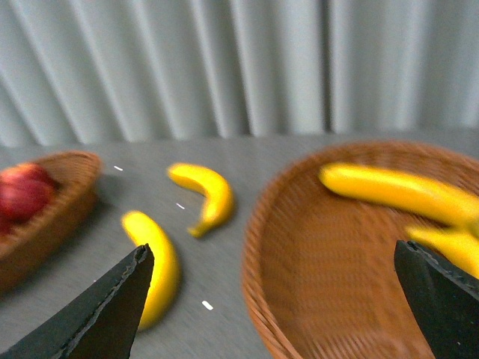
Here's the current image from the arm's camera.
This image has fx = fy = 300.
Q1. To bring the basket at pixel (25, 248) to the banana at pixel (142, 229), is the motion to the right or to the left in the image?
A1. right

Q2. Picture the gripper moving 30 cm forward the way it points: would its fingertips end up short of the basket at pixel (25, 248)? Return a boolean.
A2. false

Q3. Does a forward move of 40 cm take the gripper's fingertips past the banana? Return a boolean.
A3. true

